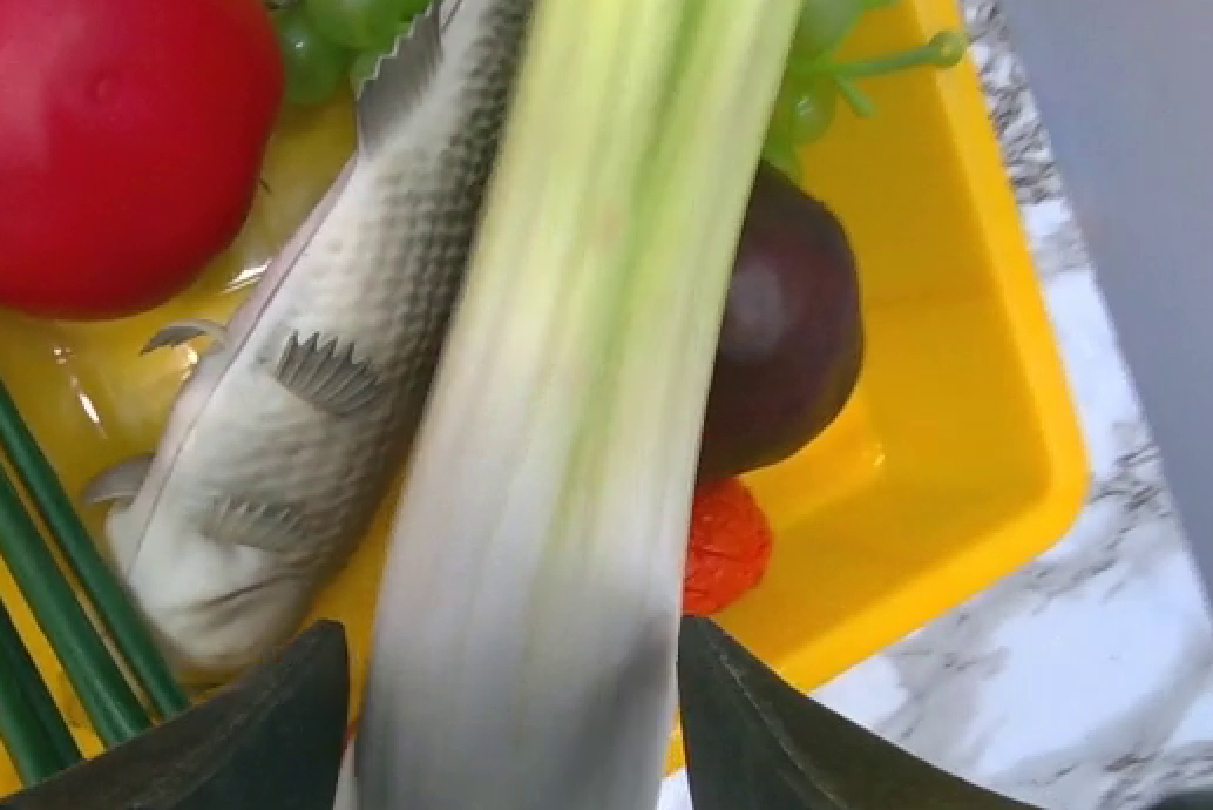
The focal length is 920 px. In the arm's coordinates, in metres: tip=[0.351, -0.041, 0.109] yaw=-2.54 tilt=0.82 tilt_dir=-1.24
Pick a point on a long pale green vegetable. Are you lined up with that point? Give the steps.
Long pale green vegetable: at (500, 778)
Where the gripper would land if lowered vertically: (513, 641)
Gap right in the image ~ -0.007 m
Gap up in the image ~ -0.016 m
Image right, in the arm's axes = (cos(yaw), sin(yaw)) = (cos(-2.54), sin(-2.54)) = (-0.824, -0.566)
Image up, in the arm's axes = (-sin(yaw), cos(yaw)) = (0.566, -0.824)
Move = gap right * image right + gap up * image up = -0.007 * (-0.824, -0.566) + (-0.016) * (0.566, -0.824) = (-0.003, 0.017) m
Goal = tip + move = (0.351, -0.041) + (-0.003, 0.017) = (0.348, -0.024) m
Distance to move = sqrt((-0.003)**2 + 0.017**2) = 0.017 m
Lined up (within 0.02 m)? 0.017 < 0.02, so yes
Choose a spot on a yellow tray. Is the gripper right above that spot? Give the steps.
Yellow tray: at (949, 473)
Where the gripper would land if lowered vertically: (513, 641)
Gap right in the image ~ 0.134 m
Gap up in the image ~ 0.022 m
Image right, in the arm's axes = (cos(yaw), sin(yaw)) = (cos(-2.54), sin(-2.54)) = (-0.824, -0.566)
Image up, in the arm's axes = (-sin(yaw), cos(yaw)) = (0.566, -0.824)
Move = gap right * image right + gap up * image up = 0.134 * (-0.824, -0.566) + 0.022 * (0.566, -0.824) = (-0.098, -0.094) m
Goal = tip + move = (0.351, -0.041) + (-0.098, -0.094) = (0.253, -0.135) m
Distance to move = sqrt((-0.098)**2 + (-0.094)**2) = 0.136 m
Lined up (within 0.02 m)? 0.136 >= 0.02, so no
